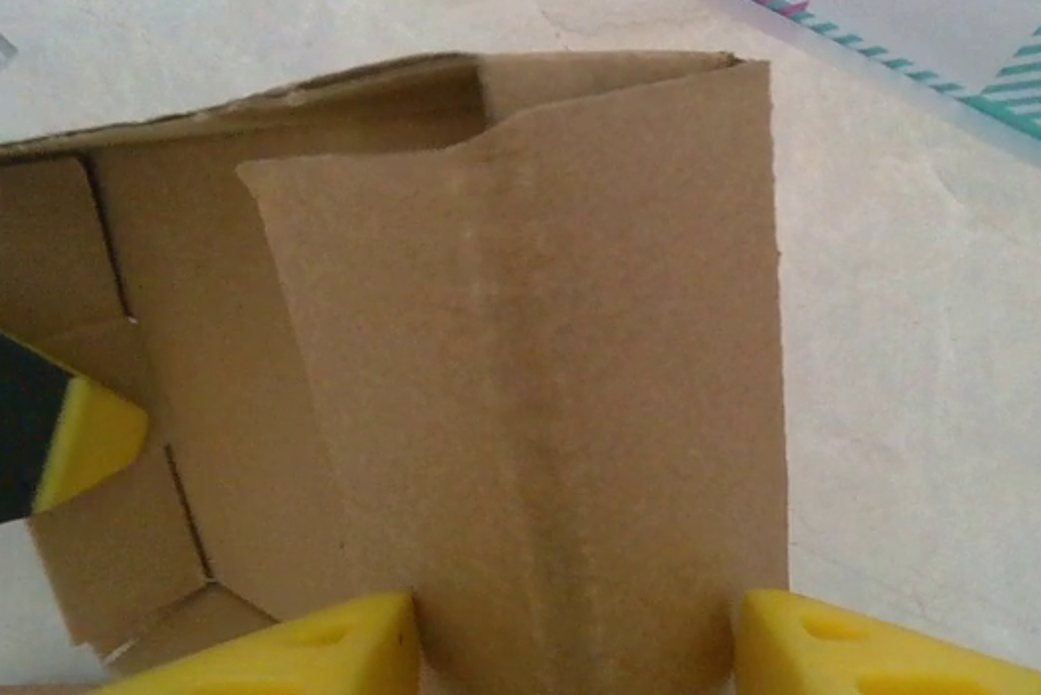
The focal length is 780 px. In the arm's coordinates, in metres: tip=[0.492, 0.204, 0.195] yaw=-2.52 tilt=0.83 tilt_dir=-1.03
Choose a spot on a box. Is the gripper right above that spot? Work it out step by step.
Box: pixel (438, 311)
Going straight down, the gripper lands at: (575, 632)
Error right in the image ≈ -0.015 m
Error up in the image ≈ 0.028 m
Image right, in the arm's axes = (cos(yaw), sin(yaw)) = (cos(-2.52), sin(-2.52)) = (-0.813, -0.582)
Image up, in the arm's axes = (-sin(yaw), cos(yaw)) = (0.582, -0.813)
Move = error right × image right + error up × image up = -0.015 × (-0.813, -0.582) + 0.028 × (0.582, -0.813) = (0.028, -0.014) m
New position = tip + move = (0.492, 0.204) + (0.028, -0.014) = (0.520, 0.190) m
Distance to move = √(0.028² + (-0.014)²) = 0.031 m
Lined up (within 0.02 m)? 0.031 ≥ 0.02, so no
